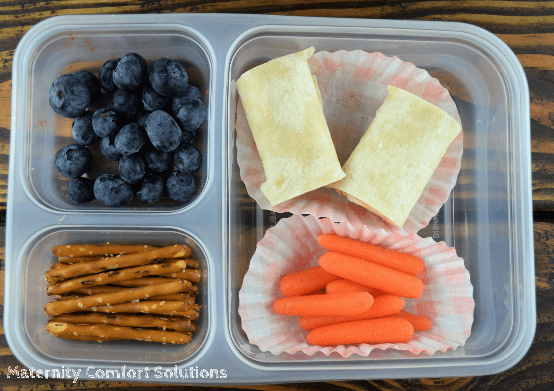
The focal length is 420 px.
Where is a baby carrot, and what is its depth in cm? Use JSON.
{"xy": [363, 332], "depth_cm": 17.1}
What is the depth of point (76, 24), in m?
0.183
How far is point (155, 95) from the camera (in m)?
0.175
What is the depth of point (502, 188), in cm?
19.1
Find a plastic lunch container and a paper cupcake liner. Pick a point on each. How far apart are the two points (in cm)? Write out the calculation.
Plastic lunch container: pixel (236, 215), depth ≈ 19.0 cm
Paper cupcake liner: pixel (307, 253), depth ≈ 19.1 cm
Offset across the image ≈ 3.6 cm
Depth offset = 19.1 - 19.0 = 0.1 cm
Total distance = sqrt(offset across the image^2 + depth offset^2) = sqrt(3.6^2 + 0.1^2) = 3.6 cm
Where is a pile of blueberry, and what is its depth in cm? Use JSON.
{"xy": [131, 130], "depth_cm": 16.9}
